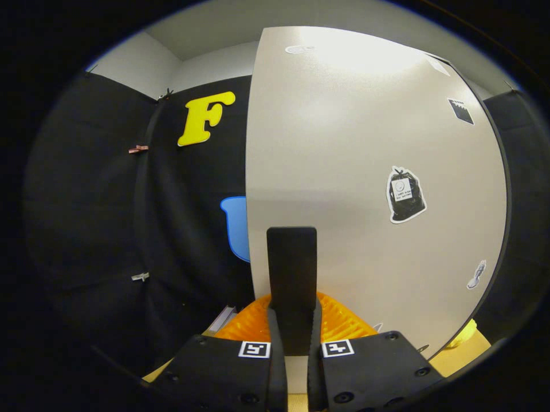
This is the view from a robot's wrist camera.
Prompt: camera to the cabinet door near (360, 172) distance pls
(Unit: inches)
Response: It's 5.1in away.

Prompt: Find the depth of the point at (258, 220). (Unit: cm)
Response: Maybe 13.7cm.

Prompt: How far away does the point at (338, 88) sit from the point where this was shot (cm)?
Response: It's roughly 13.1cm from the lens.

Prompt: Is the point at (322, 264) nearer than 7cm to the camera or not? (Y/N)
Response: N.

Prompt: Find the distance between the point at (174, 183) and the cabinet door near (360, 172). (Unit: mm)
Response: I get 788mm.

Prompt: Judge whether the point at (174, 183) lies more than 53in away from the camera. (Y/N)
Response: N.

